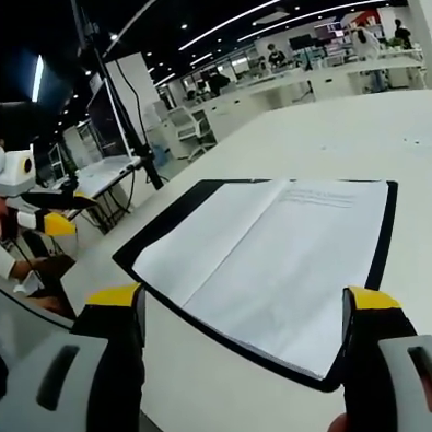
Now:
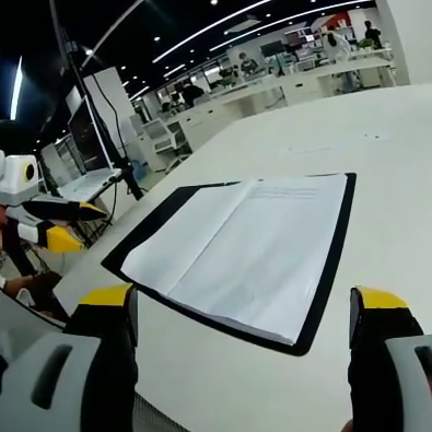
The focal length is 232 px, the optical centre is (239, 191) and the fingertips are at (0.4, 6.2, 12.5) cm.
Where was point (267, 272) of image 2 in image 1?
[298, 294]
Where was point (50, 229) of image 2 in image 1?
[47, 215]
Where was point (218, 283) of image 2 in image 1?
[241, 301]
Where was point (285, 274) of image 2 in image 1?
[318, 299]
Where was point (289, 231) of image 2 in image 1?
[325, 244]
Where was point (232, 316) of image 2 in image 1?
[255, 343]
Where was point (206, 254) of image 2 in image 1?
[229, 262]
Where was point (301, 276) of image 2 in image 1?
[336, 303]
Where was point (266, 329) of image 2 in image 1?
[293, 362]
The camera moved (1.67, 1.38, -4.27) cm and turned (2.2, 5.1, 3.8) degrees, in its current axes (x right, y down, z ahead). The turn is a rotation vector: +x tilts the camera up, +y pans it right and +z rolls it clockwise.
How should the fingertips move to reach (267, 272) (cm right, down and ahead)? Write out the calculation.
Same point in image 1: (298, 294)
Lens distortion: too large to triangulate
Estimated depth ~ 26.3 cm
Right of the camera ~ 3.3 cm
Down from the camera ~ 9.8 cm
Offset = (right, down, depth) - fingertips = (3.3, 9.8, 26.3) - (0.4, 6.2, 12.5) = (2.9, 3.6, 13.8) cm
Is that point where the fingertips would close? no
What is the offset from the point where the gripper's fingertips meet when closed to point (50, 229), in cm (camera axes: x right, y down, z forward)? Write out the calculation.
Same point in image 1: (47, 215)
Lens distortion: too large to triangulate
Estimated depth ~ 20.5 cm
Right of the camera ~ -22.5 cm
Down from the camera ~ 4.5 cm
Offset = (right, down, depth) - fingertips = (-22.5, 4.5, 20.5) - (0.4, 6.2, 12.5) = (-22.9, -1.7, 8.0) cm
Is that point where the fingertips would close? no
